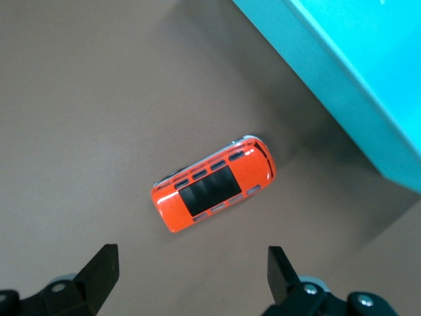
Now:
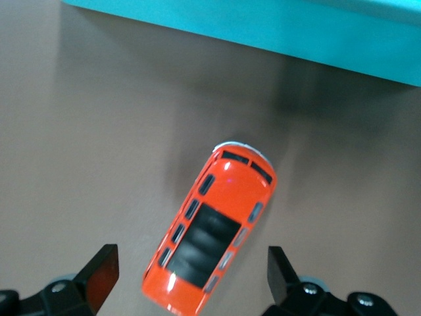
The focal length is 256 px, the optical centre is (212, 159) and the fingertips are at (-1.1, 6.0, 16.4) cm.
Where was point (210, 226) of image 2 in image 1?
[223, 181]
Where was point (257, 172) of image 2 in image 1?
[268, 166]
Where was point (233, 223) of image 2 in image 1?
[237, 188]
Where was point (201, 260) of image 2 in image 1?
[204, 199]
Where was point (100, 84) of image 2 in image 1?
[194, 42]
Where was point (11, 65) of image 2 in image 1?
out of view
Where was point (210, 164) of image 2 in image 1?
[244, 145]
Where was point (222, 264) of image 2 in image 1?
[214, 208]
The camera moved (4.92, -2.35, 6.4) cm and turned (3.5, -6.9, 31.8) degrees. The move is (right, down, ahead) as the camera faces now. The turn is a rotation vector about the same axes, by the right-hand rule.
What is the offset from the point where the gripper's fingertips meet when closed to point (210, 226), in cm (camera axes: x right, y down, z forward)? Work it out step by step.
Same point in image 1: (223, 181)
Lens distortion: small
Without the rotation = (223, 181) rotated by (-3.5, 6.9, -31.8) degrees = (267, 179)
Parallax in x = 267 − 210 = 57 px
Pixels from centre = 267 − 212 = 55 px
Depth = (focal length × move right − pixels from centre × move ahead) / parallax = (256 × 4.92 − 55 × 6.4) / 57 = (1259.52 − 352) / 57 = 907.52 / 57 = 15.9 cm
Right of the camera = (x − centre x) × depth / focal length = (210 − 212) × 15.9 / 256 = -0.1 cm
Down from the camera = (y − centre y) × depth / focal length = (226 − 159) × 15.9 / 256 = 4.2 cm
From the fingertips = (right, down, depth) − fingertips = (-0.1, 4.2, 15.9) − (-1.1, 6.0, 16.4) = (1.0, -1.8, -0.5) cm
Would the fingertips close on that exact spot? no
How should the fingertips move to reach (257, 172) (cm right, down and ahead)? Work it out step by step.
Same point in image 1: (268, 166)
Lens distortion: small
Without the rotation = (268, 166) rotated by (-3.5, 6.9, -31.8) degrees = (299, 141)
Parallax in x = 299 − 257 = 42 px
Pixels from centre = 299 − 212 = 87 px
Depth = (focal length × move right − pixels from centre × move ahead) / parallax = (256 × 4.92 − 87 × 6.4) / 42 = (1259.52 − 556.8) / 42 = 702.72 / 42 = 16.7 cm
Right of the camera = (x − centre x) × depth / focal length = (257 − 212) × 16.7 / 256 = 2.9 cm
Down from the camera = (y − centre y) × depth / focal length = (172 − 159) × 16.7 / 256 = 0.8 cm
From the fingertips = (right, down, depth) − fingertips = (2.9, 0.8, 16.7) − (-1.1, 6.0, 16.4) = (4.0, -5.2, 0.3) cm
Would the fingertips close on that exact spot? no
